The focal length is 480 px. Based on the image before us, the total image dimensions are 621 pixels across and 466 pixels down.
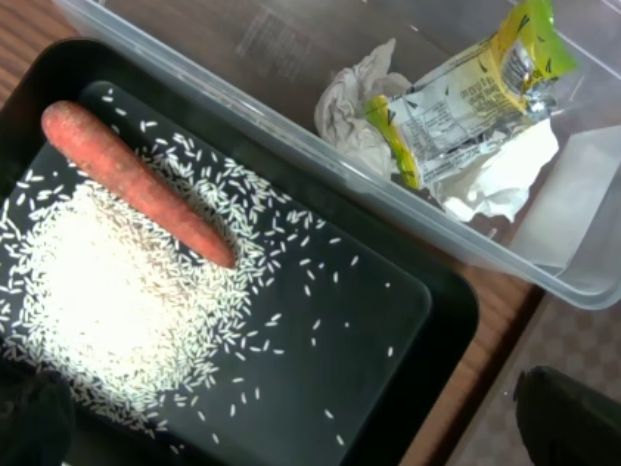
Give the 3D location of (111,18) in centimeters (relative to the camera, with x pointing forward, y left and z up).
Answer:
(18.3, 7.8, 8.4)

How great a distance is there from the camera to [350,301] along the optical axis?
29.9 centimetres

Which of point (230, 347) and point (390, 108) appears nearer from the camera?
point (390, 108)

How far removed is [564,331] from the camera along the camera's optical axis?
12.86 inches

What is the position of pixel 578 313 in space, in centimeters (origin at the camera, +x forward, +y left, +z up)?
(32.9, -18.0, -5.4)

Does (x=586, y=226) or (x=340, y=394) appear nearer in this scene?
(x=586, y=226)

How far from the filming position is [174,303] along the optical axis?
279 millimetres

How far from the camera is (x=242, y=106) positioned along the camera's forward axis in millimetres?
191

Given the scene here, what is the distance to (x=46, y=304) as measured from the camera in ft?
0.873

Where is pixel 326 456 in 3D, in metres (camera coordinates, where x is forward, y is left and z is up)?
(0.297, -0.010, -0.137)

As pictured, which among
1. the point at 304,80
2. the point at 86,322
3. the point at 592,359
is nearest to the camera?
the point at 86,322

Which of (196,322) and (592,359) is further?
(592,359)

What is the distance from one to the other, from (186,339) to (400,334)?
5.18 inches

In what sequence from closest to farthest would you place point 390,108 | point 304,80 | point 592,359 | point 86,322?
point 390,108
point 86,322
point 304,80
point 592,359

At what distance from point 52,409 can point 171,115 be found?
218mm

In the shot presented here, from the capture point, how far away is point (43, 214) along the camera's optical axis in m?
0.266

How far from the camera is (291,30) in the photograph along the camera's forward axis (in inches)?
11.43

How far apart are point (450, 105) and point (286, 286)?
0.456ft

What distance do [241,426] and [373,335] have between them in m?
0.098

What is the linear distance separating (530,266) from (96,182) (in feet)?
0.757

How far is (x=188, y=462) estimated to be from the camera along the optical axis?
11.09 inches

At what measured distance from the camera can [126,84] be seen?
27.1 centimetres

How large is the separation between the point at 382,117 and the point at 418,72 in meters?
0.078
